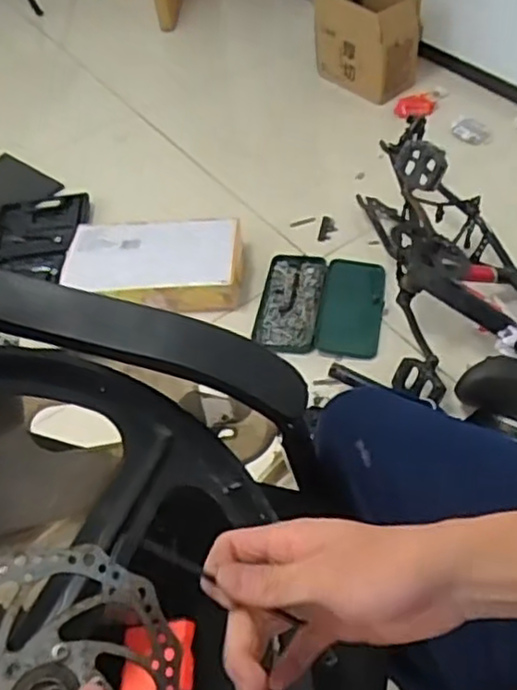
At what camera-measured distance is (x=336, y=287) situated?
1.40 metres

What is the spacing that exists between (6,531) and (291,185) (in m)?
1.24

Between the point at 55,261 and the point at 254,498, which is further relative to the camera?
the point at 55,261

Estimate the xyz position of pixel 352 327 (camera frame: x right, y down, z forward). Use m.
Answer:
(0.186, -0.034, 1.325)

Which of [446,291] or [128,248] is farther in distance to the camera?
[128,248]

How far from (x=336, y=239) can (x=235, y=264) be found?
25.0 centimetres

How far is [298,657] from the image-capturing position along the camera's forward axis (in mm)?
403

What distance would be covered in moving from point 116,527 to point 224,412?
5.44 inches

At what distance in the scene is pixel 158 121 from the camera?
181.7 cm

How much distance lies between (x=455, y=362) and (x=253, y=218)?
22.14 inches

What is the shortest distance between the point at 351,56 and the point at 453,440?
4.767 feet

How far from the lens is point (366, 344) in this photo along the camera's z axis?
1.29m

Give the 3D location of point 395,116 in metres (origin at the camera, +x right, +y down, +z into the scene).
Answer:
(0.369, -0.618, 1.779)

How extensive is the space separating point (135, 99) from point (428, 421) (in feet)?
5.11

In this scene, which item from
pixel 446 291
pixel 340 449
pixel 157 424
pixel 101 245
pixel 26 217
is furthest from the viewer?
pixel 26 217

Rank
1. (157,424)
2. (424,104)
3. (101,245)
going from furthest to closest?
(424,104) → (101,245) → (157,424)

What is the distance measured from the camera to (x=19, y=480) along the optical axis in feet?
1.59

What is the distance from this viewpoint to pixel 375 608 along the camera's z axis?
13.52 inches

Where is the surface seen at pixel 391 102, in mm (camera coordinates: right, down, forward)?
(367, -670, 1817)

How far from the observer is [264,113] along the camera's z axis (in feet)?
5.76

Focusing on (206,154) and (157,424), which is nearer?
(157,424)

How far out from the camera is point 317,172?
1626 millimetres

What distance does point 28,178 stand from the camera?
67.20 inches
